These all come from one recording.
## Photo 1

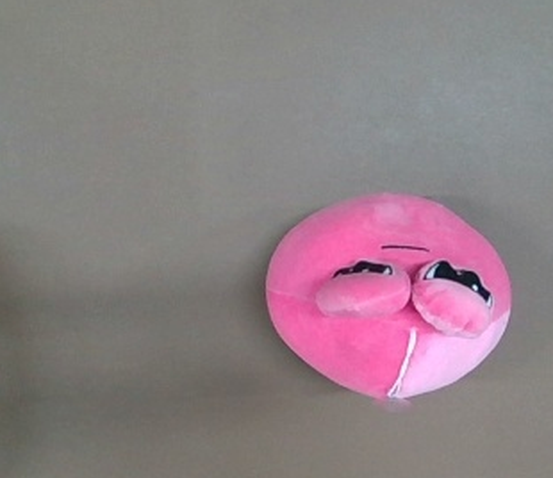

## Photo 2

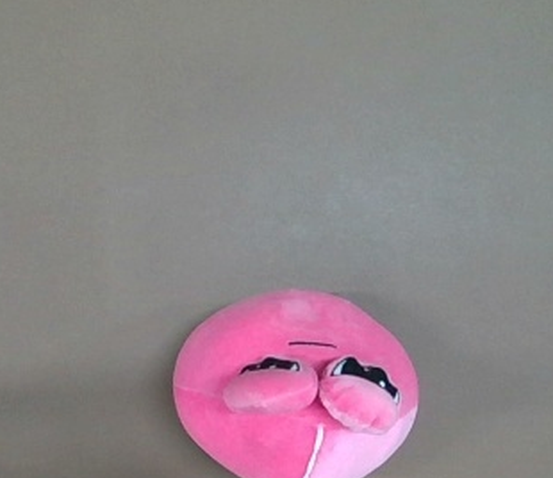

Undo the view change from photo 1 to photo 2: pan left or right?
Left.

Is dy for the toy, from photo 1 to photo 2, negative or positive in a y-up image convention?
Negative.

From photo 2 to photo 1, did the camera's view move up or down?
Down.

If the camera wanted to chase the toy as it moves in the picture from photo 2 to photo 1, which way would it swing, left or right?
Right.

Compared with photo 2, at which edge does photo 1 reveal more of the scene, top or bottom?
Bottom.

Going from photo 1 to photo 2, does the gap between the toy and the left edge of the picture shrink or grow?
Shrink.

